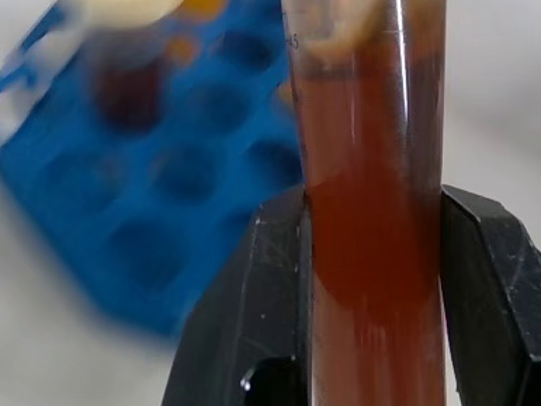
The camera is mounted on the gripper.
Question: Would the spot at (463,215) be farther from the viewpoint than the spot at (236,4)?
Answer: no

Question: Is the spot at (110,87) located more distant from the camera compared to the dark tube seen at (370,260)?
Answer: yes

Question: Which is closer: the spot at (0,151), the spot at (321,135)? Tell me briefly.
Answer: I'd say the spot at (321,135).

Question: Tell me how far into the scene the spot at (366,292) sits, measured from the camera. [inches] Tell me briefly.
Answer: Close to 3.6 inches.

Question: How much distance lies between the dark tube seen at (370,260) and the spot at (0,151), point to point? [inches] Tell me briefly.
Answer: Somewhere around 6.4 inches.

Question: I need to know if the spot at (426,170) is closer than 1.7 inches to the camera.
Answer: no

